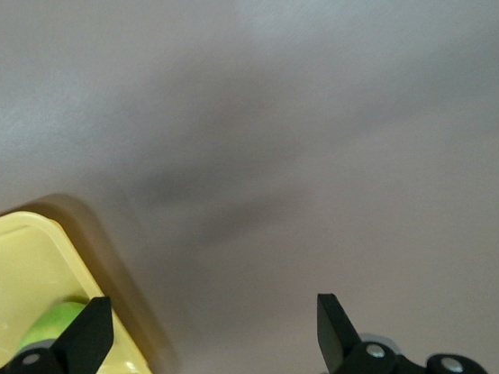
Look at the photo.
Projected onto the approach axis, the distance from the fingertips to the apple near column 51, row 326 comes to 0.163 m.
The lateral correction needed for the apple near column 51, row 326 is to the left.
